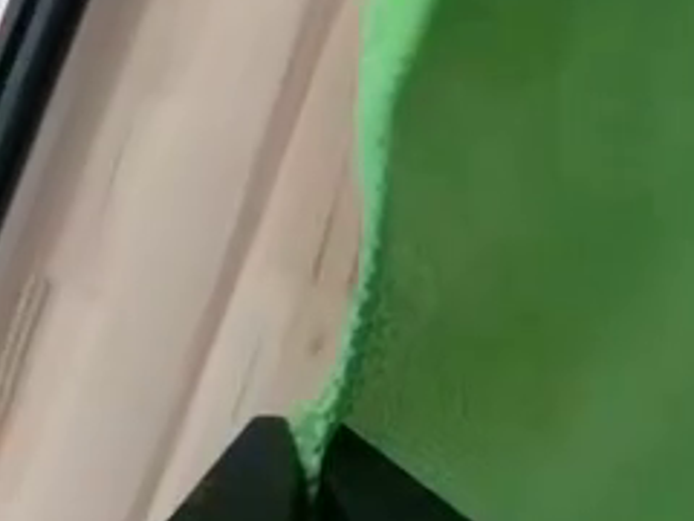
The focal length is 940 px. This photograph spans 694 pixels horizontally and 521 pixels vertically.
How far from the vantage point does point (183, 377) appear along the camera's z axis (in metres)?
0.31

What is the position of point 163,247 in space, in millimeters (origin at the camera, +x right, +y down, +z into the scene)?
(-64, -4, 319)

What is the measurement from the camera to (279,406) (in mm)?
303

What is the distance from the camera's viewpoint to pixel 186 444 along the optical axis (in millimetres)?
306

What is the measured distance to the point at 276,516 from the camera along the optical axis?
7.8 centimetres

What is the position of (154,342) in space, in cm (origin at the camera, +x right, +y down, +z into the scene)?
(-6.6, 2.8, 31.4)

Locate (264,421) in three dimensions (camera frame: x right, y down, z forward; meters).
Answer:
(-0.009, 0.018, 0.104)

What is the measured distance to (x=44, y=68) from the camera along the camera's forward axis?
335mm

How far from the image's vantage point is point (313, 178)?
0.31 metres

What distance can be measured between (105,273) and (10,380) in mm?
52

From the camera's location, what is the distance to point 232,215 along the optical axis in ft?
1.04

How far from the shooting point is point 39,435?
317 mm

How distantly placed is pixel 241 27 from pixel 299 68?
0.03 m

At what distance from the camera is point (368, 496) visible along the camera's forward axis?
83mm
